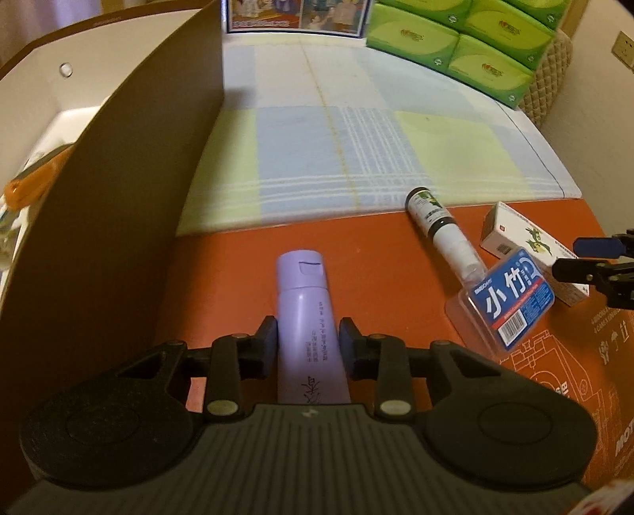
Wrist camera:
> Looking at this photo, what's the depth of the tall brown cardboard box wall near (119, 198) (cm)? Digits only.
10.8
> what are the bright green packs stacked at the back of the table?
They look like packs of tissues.
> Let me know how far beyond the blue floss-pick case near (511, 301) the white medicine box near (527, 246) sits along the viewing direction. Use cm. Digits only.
3.2
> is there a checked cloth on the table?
Yes, there is.
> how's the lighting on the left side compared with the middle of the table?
The outer face of the box on the left is in shadow, while the middle of the table is better lit.
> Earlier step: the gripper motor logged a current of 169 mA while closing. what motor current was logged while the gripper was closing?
169 mA
